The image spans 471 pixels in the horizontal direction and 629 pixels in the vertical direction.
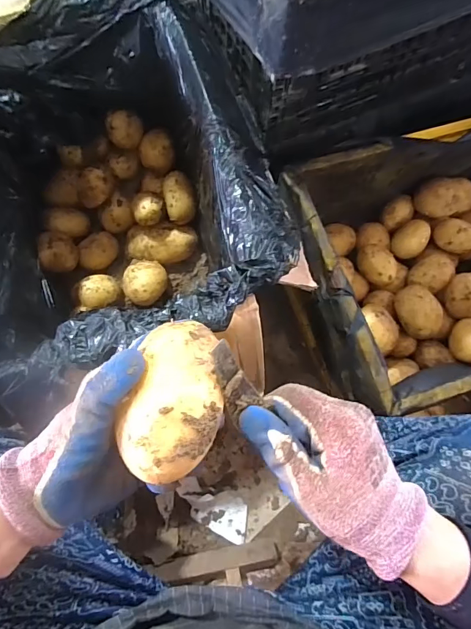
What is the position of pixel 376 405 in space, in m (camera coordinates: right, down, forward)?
(0.194, 0.128, 0.549)

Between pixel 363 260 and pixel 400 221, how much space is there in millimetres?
120

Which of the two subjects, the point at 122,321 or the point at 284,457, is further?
the point at 122,321

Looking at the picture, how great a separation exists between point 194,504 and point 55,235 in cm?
54.5

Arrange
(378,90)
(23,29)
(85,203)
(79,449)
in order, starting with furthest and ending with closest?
(85,203), (378,90), (23,29), (79,449)

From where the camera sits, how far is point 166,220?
74.0 centimetres

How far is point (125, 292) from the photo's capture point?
0.726 metres

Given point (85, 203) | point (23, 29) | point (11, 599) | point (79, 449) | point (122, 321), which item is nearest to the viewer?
point (79, 449)

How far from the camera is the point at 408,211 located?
2.576 feet

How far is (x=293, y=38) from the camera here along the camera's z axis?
1.475 feet

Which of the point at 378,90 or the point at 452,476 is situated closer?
the point at 452,476

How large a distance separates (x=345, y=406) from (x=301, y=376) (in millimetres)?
505

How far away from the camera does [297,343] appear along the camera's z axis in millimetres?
773

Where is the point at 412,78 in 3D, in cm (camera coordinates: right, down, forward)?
(27.2, -36.2, 63.8)

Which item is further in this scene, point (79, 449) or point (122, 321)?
point (122, 321)

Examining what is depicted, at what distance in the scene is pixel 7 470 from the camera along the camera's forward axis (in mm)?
226

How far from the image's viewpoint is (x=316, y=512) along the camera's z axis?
0.755 feet

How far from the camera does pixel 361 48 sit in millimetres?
501

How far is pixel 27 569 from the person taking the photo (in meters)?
0.291

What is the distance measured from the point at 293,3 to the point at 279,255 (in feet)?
0.821

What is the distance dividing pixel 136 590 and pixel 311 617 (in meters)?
0.165

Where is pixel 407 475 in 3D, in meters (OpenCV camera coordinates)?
(0.140, 0.134, 0.324)

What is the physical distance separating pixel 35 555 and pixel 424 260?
74.0 centimetres
